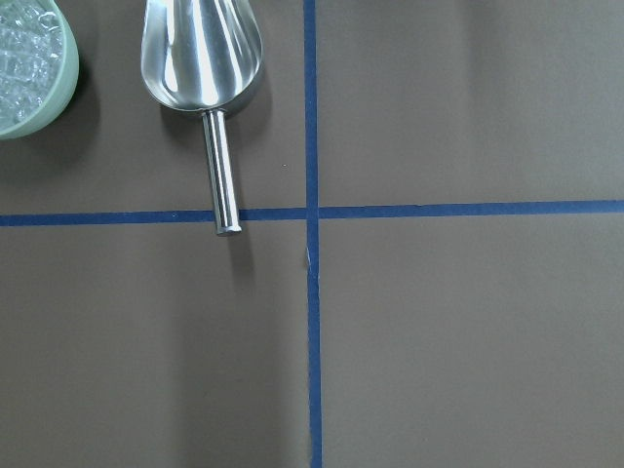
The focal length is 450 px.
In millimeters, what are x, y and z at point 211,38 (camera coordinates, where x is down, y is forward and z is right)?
(-157, 364, -82)

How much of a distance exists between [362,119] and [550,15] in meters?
0.180

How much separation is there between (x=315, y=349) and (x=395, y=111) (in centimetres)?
21.0

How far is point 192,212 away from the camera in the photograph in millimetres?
385

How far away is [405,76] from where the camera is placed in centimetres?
38.0

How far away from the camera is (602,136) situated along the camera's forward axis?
1.214ft

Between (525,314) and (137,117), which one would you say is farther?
(137,117)

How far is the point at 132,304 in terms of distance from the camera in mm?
384

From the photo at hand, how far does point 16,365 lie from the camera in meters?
0.387

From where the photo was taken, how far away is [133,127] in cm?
39.1

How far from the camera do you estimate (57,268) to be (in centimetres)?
38.9

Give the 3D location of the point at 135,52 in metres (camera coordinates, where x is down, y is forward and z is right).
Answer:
(-0.158, 0.393, -0.156)

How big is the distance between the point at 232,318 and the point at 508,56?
31.9 cm

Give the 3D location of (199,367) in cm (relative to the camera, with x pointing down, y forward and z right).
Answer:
(11.3, 37.9, -9.6)

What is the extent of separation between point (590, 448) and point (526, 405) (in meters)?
0.061

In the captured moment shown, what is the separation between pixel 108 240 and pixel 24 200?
84 mm

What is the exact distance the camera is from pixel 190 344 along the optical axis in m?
0.380

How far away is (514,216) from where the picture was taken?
0.371 meters

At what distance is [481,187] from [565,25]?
0.503ft
